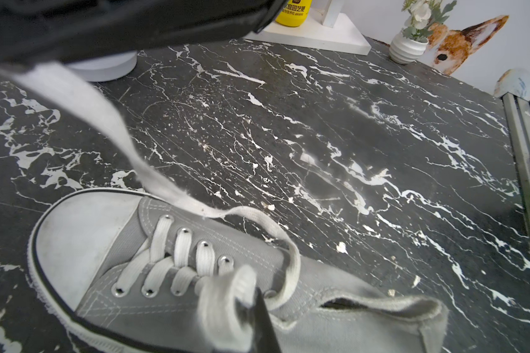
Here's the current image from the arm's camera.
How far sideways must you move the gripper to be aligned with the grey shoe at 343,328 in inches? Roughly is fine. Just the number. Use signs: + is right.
2

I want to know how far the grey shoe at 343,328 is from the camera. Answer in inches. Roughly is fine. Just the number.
5

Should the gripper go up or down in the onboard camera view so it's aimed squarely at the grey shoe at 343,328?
down

